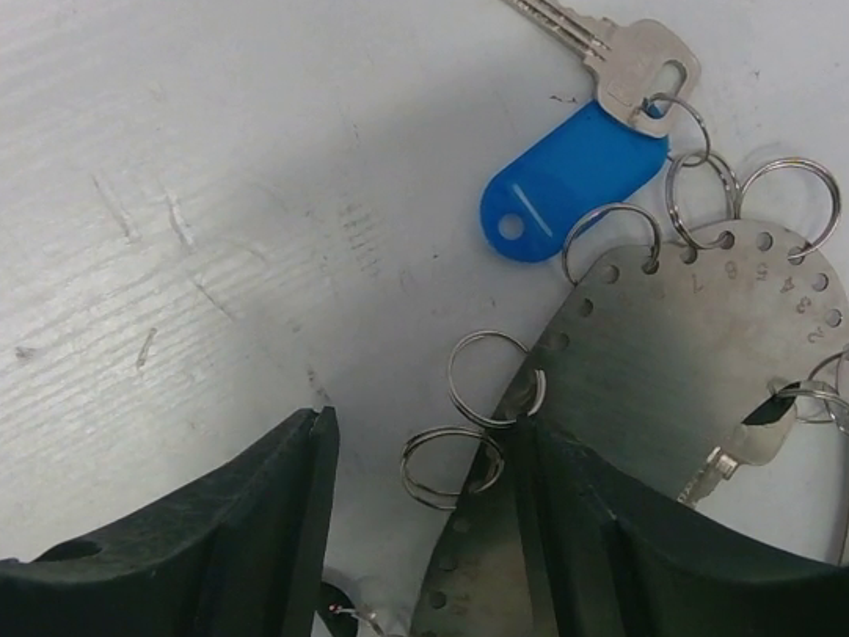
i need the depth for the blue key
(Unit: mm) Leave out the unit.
152

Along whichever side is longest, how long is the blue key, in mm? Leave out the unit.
42

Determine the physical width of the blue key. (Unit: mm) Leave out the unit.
18

